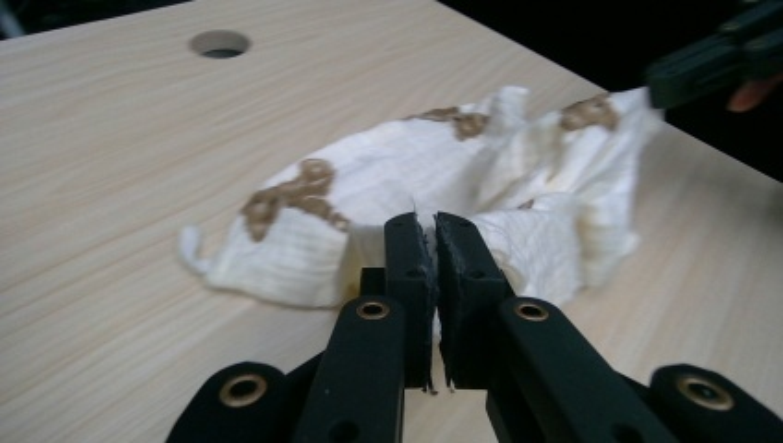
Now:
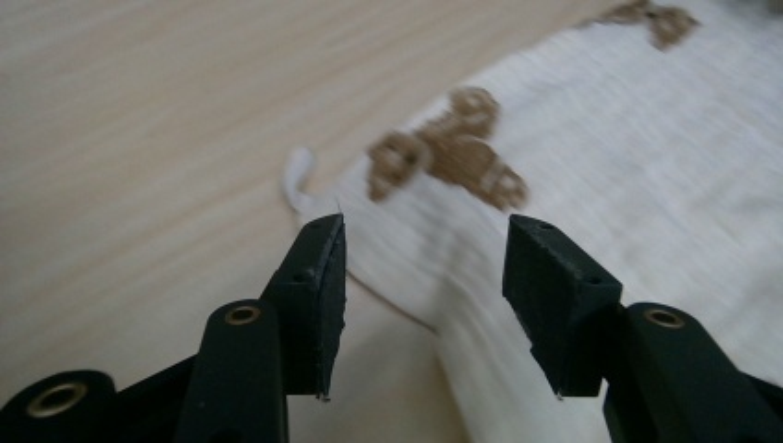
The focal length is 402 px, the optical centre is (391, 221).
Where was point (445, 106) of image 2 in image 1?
[295, 170]
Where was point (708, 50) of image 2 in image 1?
[488, 140]
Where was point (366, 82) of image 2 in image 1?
[235, 152]
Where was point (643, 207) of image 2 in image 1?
hidden
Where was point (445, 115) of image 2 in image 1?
[295, 177]
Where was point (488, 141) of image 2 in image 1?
[326, 197]
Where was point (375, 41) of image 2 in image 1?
[247, 123]
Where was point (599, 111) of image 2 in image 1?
[410, 177]
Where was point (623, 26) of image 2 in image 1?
[435, 122]
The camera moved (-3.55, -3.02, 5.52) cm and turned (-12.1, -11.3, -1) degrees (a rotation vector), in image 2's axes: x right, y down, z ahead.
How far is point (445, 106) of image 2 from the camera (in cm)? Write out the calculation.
Same point in image 1: (295, 170)
Lens distortion: small
Without the rotation = (295, 170) rotated by (12.1, 11.3, 1) degrees = (375, 81)
Parallax in x = 375 − 445 = -70 px
Pixels from centre = 375 − 391 = -16 px
Depth = (focal length × move right − pixels from centre × move ahead) ÷ parallax = (402 × (-3.55) − (-16) × 5.52) ÷ (-70) = (-1427.1 − (-88.32)) ÷ (-70) = -1338.78 ÷ (-70) = 19.1 cm
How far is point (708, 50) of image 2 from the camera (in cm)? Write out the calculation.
Same point in image 1: (488, 140)
Lens distortion: small
Without the rotation = (488, 140) rotated by (12.1, 11.3, 1) degrees = (591, 39)
Parallax in x = 591 − 708 = -117 px
Pixels from centre = 591 − 391 = 200 px
Depth = (focal length × move right − pixels from centre × move ahead) ÷ parallax = (402 × (-3.55) − 200 × 5.52) ÷ (-117) = (-1427.1 − 1104) ÷ (-117) = -2531.1 ÷ (-117) = 21.6 cm
